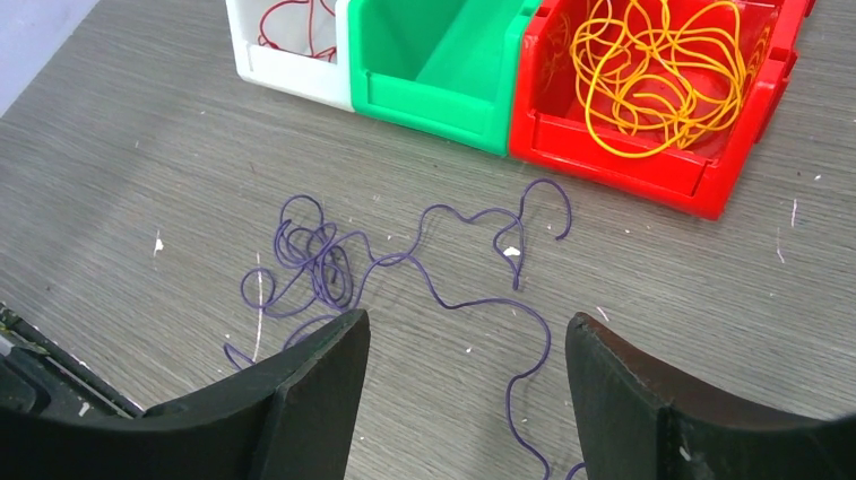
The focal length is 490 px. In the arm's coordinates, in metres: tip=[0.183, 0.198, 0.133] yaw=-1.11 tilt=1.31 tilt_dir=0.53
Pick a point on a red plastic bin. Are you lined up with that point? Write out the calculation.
Red plastic bin: at (688, 177)
Where the gripper would land if it went straight down: (532, 392)
Offset right in the picture ≈ 0.089 m
Offset up in the picture ≈ 0.092 m
Picture right, in the arm's axes = (cos(yaw), sin(yaw)) = (cos(-1.11), sin(-1.11)) = (0.445, -0.896)
Picture up, in the arm's axes = (-sin(yaw), cos(yaw)) = (0.896, 0.445)
Move = offset right · picture right + offset up · picture up = 0.089 · (0.445, -0.896) + 0.092 · (0.896, 0.445) = (0.122, -0.039) m
New position = tip + move = (0.183, 0.198) + (0.122, -0.039) = (0.305, 0.159) m
Distance to move = √(0.122² + (-0.039)²) = 0.128 m
Lined up (within 0.02 m)? 0.128 ≥ 0.02, so no
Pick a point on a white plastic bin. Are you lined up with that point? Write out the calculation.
White plastic bin: at (308, 77)
Where the gripper would land if it went straight down: (532, 392)
Offset right in the picture ≈ -0.141 m
Offset up in the picture ≈ 0.220 m
Picture right, in the arm's axes = (cos(yaw), sin(yaw)) = (cos(-1.11), sin(-1.11)) = (0.445, -0.896)
Picture up, in the arm's axes = (-sin(yaw), cos(yaw)) = (0.896, 0.445)
Move = offset right · picture right + offset up · picture up = -0.141 · (0.445, -0.896) + 0.220 · (0.896, 0.445) = (0.134, 0.224) m
New position = tip + move = (0.183, 0.198) + (0.134, 0.224) = (0.317, 0.422) m
Distance to move = √(0.134² + 0.224²) = 0.261 m
Lined up (within 0.02 m)? 0.261 ≥ 0.02, so no
